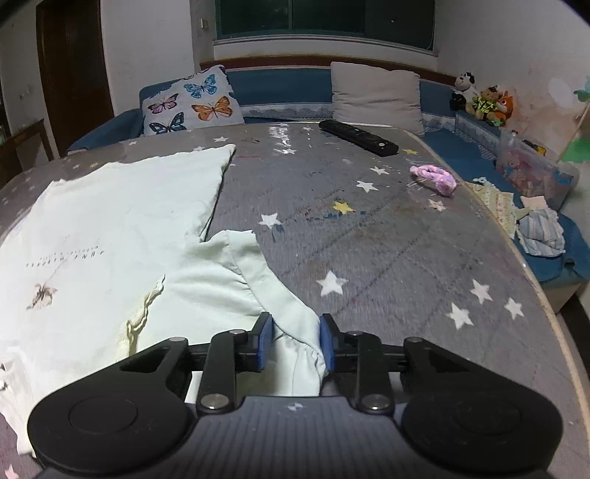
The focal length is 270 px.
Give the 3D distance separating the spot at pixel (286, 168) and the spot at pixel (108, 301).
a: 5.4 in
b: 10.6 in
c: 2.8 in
b
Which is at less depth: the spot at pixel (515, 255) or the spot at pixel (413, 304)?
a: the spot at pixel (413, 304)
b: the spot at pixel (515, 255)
a
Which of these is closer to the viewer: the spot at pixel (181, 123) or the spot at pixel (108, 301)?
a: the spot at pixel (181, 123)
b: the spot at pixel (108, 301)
b
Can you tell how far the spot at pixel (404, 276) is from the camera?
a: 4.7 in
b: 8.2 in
b
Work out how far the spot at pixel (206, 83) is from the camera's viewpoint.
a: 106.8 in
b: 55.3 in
b
